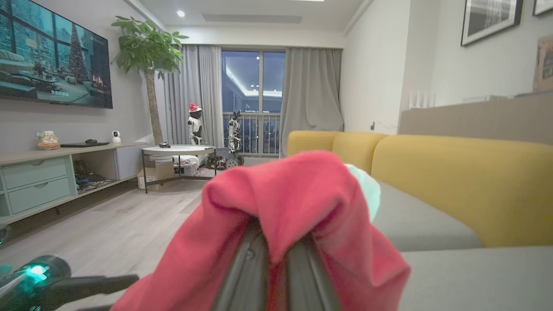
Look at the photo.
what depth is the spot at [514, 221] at It's about 0.70 m away.
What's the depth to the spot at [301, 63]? Roughly 3.61 m.
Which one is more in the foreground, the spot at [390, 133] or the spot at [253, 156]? The spot at [390, 133] is closer to the camera.
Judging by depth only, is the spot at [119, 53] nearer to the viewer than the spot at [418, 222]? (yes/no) No
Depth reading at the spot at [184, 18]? I'd estimate 3.35 m.
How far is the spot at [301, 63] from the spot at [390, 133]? 2.16 m
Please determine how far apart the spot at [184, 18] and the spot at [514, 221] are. 4.22 m or so.
